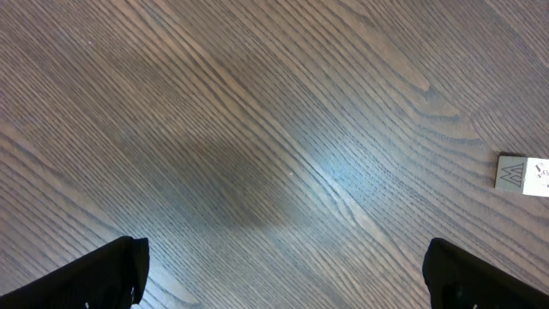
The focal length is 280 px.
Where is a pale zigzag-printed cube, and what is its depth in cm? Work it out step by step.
Location: (523, 174)
Edges: (521, 193), (525, 156)
Size in the image = sqrt((525 - 521)**2 + (193 - 156)**2) = 37 px
Physical size ~ 3.1 cm
Distance from the camera = focal length * physical size / size in the image = 280 * 3.1 / 37 = 23.5 cm
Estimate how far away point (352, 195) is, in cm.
25.0
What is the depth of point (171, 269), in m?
0.243
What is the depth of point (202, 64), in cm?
24.0
